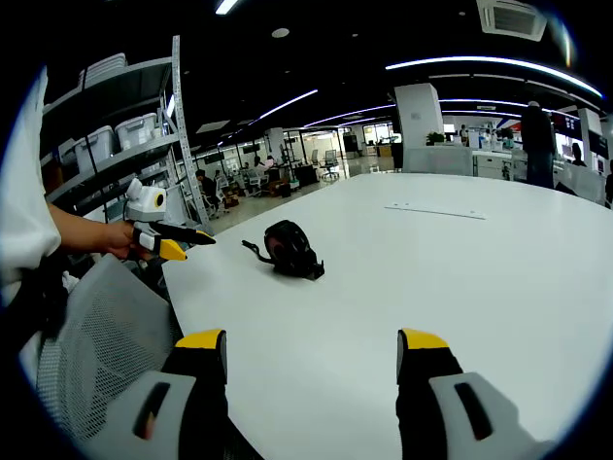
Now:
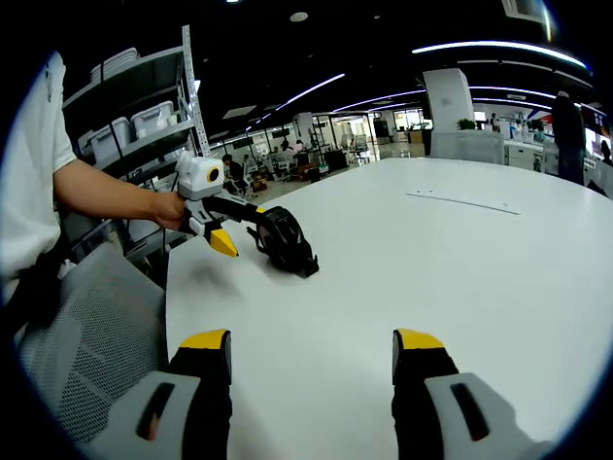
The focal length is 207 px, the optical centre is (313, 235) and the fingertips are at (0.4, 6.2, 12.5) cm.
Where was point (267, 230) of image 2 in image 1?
[278, 240]
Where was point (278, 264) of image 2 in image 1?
[285, 270]
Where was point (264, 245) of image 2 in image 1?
[272, 254]
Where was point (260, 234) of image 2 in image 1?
[268, 245]
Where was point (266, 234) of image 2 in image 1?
[277, 244]
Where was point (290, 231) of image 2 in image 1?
[301, 241]
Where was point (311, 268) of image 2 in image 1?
[319, 272]
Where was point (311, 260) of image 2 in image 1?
[317, 265]
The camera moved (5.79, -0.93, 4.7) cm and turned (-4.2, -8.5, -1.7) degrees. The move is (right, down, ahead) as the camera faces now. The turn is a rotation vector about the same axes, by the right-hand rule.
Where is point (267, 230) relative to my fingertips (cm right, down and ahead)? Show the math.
Same point in image 1: (278, 240)
Lens distortion: small
Without the rotation = (278, 240) rotated by (4.2, 8.5, 1.7) degrees = (309, 224)
Parallax in x = 309 - 267 = 42 px
Pixels from centre = 309 - 313 = -4 px
Depth = (focal length * move right - pixels from centre * move ahead) / parallax = (207 * 5.79 - (-4) * 4.7) / 42 = (1198.53 - (-18.8)) / 42 = 1217.33 / 42 = 29.0 cm
Right of the camera ~ -6.6 cm
Down from the camera ~ -0.9 cm
Offset = (right, down, depth) - fingertips = (-6.6, -0.9, 29.0) - (0.4, 6.2, 12.5) = (-7.0, -7.1, 16.5) cm
Would the fingertips close on that exact spot? no
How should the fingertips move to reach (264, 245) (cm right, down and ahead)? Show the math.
Same point in image 1: (272, 254)
Lens distortion: small
Without the rotation = (272, 254) rotated by (4.2, 8.5, 1.7) degrees = (303, 238)
Parallax in x = 303 - 264 = 39 px
Pixels from centre = 303 - 313 = -10 px
Depth = (focal length * move right - pixels from centre * move ahead) / parallax = (207 * 5.79 - (-10) * 4.7) / 39 = (1198.53 - (-47)) / 39 = 1245.53 / 39 = 31.9 cm
Right of the camera ~ -7.8 cm
Down from the camera ~ 1.5 cm
Offset = (right, down, depth) - fingertips = (-7.8, 1.5, 31.9) - (0.4, 6.2, 12.5) = (-8.2, -4.7, 19.4) cm
Would the fingertips close on that exact spot? no
